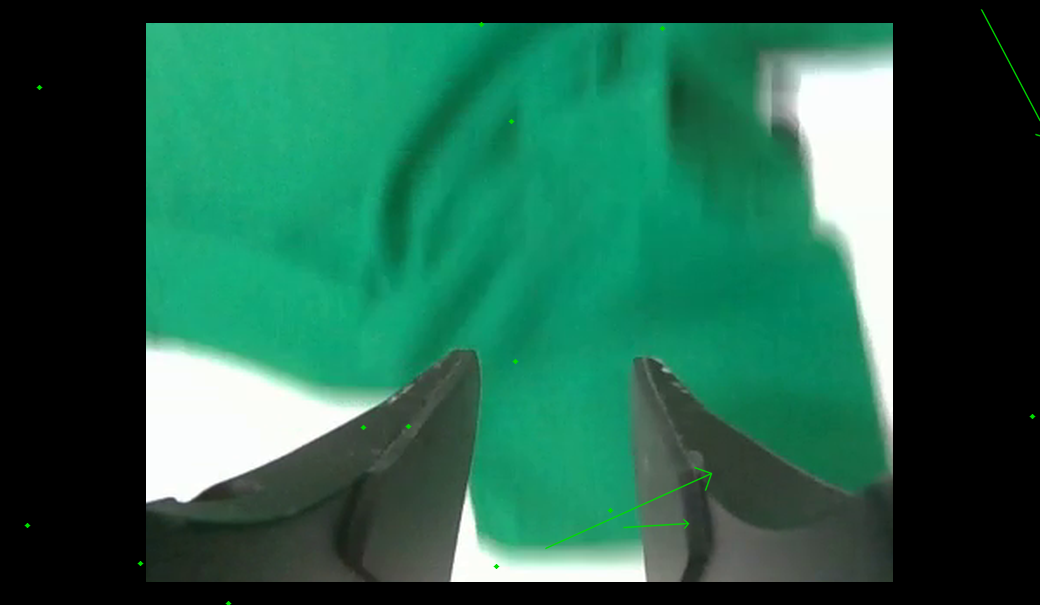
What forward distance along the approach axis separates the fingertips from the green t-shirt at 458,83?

16.5 centimeters

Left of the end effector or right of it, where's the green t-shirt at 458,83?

left

